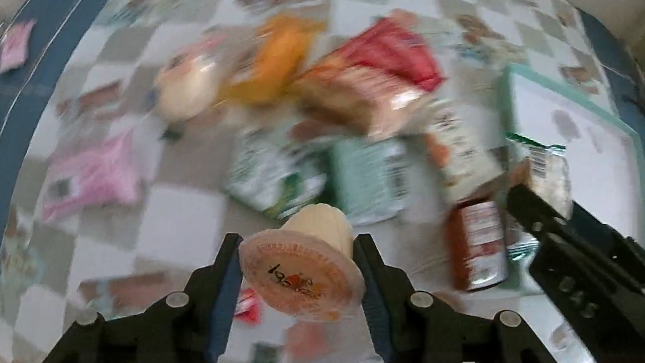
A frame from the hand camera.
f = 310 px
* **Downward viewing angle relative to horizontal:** 71°
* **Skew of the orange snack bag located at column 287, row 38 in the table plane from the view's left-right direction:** 62°
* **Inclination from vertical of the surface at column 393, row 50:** 75°
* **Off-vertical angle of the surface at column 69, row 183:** 77°
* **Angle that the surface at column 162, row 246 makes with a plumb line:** 90°
